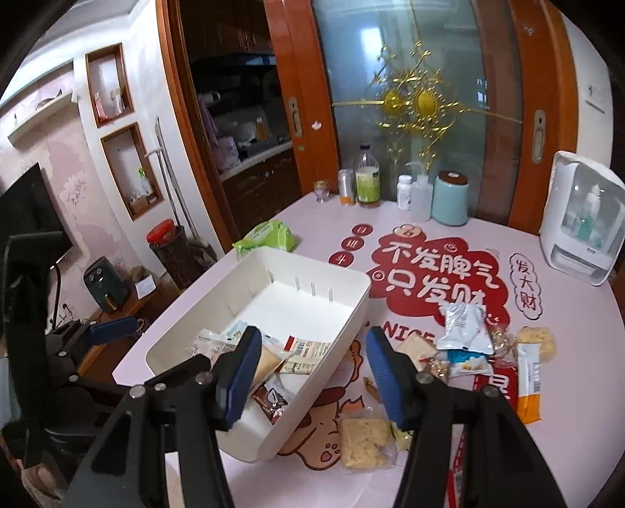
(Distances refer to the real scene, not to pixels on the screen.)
The vector from point (217, 341) to point (215, 416) has a length of 30.7 cm.
The distance between the lens and point (347, 412) is 27.3 cm.
Point (217, 303) has a depth from the camera of 40.7 cm.
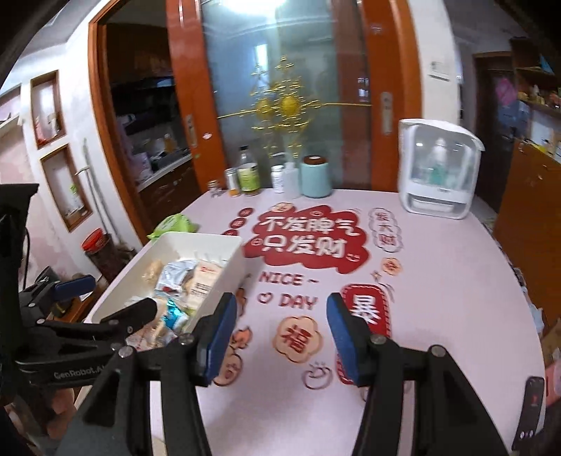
The vector from point (378, 301) to point (392, 208) has a length of 39.0 cm.
The distance between the lens and point (375, 222) is 58.2 cm.
Point (338, 265) has a depth from the camera of 46.7 cm.
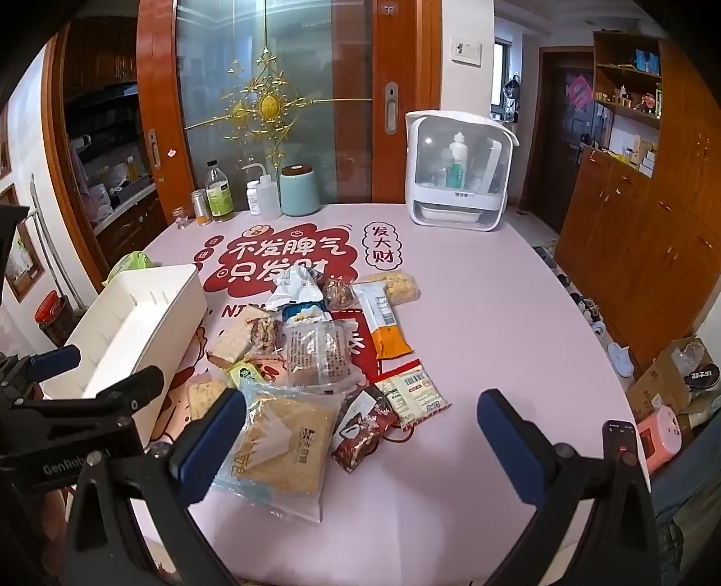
The vector from point (413, 188) to point (538, 419) has a length of 54.8 cm.
The distance between the lens and point (538, 419) is 29.1 cm.
Point (276, 338) has a depth from the camera of 38.1 cm.
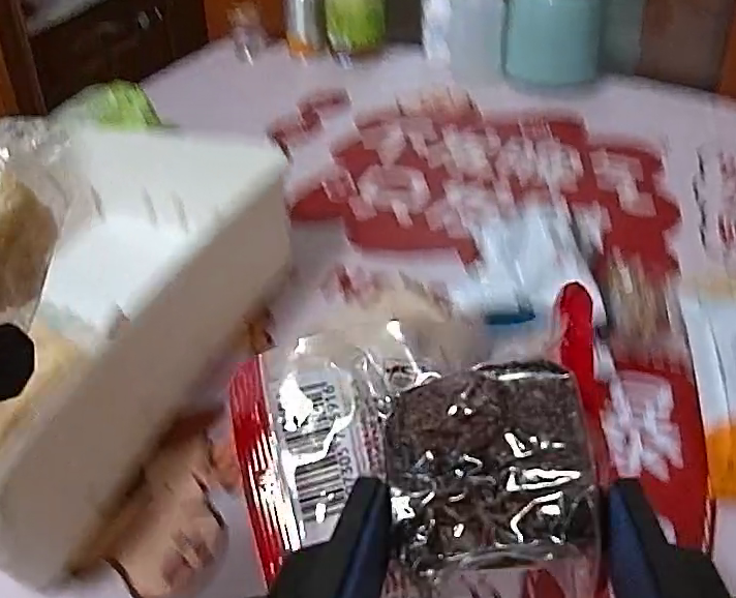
The vector from point (148, 306) to point (297, 565) has a length of 25.4 cm.
The distance between the lens and point (261, 251) is 41.5 cm.
Point (609, 555) has a depth from the camera of 9.5 cm.
